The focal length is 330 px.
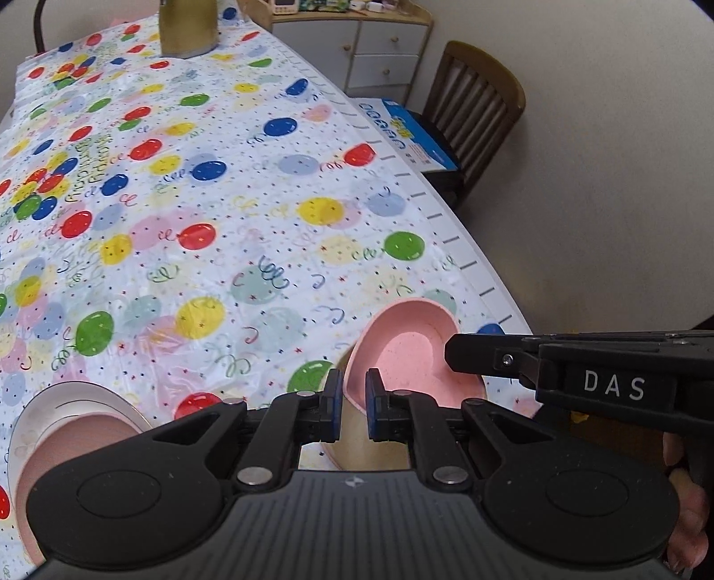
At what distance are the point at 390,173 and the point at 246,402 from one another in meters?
0.323

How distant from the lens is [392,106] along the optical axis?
41.10 inches

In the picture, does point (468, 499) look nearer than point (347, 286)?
Yes

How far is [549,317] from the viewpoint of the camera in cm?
102.0

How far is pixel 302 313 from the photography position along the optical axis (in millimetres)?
312

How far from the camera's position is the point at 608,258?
745 millimetres

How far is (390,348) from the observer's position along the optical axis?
6.93 inches

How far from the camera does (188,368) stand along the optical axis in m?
0.265

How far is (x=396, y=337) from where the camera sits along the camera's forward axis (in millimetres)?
179

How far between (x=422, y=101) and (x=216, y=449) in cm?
135.7

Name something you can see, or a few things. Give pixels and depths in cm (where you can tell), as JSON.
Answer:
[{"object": "chair", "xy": [473, 107], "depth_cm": 90.7}, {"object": "pink bowl", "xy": [413, 353], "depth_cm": 18.0}, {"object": "pink plate", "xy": [72, 446]}, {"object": "white plate", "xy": [58, 397]}]

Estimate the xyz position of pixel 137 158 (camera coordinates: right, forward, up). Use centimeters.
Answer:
(-30.3, 36.8, 19.5)

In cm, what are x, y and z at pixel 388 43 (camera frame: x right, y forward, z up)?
(12.0, 88.8, 86.2)

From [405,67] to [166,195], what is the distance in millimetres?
1078

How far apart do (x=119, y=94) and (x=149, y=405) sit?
0.601 m

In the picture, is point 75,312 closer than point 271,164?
Yes

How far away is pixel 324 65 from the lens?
2.857 feet

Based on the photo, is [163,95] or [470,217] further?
[470,217]
